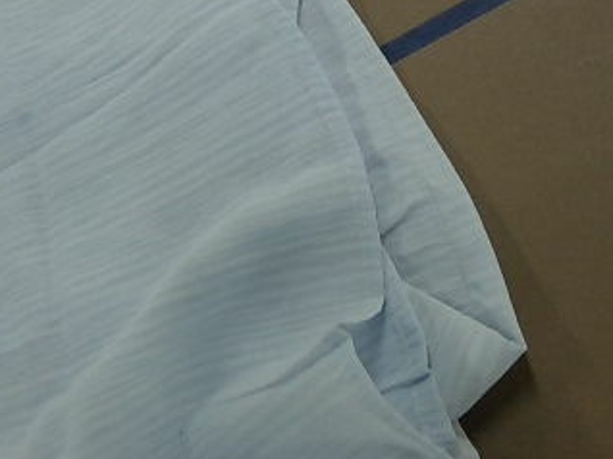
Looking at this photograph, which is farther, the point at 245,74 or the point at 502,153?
the point at 245,74

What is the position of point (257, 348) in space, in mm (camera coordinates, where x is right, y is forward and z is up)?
(-19, 344, -45)

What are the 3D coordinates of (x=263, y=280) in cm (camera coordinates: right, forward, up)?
(-1.7, 35.0, -2.0)

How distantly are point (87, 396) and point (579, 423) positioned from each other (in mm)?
189

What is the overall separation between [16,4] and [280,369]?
243mm

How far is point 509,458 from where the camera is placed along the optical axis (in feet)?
0.979

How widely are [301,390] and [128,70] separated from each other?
17.1cm

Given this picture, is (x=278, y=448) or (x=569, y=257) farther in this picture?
(x=278, y=448)

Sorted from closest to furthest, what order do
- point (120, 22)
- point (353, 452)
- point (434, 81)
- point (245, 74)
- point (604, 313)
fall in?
point (604, 313) < point (353, 452) < point (434, 81) < point (245, 74) < point (120, 22)

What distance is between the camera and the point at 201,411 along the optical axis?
34.6cm

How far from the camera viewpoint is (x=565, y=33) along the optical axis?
0.326 meters

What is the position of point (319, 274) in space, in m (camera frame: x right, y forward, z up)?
(0.005, 0.341, -0.017)

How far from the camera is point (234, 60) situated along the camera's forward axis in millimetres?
380

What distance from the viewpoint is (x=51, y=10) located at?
43.9cm

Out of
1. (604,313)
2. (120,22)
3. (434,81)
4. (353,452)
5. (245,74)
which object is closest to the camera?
(604,313)

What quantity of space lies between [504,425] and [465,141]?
0.102 metres

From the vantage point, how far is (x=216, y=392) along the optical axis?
34.6 cm

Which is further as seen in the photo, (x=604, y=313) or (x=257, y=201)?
(x=257, y=201)

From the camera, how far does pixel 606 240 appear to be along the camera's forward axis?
11.91 inches

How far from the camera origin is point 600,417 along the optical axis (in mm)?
290

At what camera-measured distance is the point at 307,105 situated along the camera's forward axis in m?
0.358

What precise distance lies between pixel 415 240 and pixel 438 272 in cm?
1.5

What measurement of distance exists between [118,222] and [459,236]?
15.0 centimetres
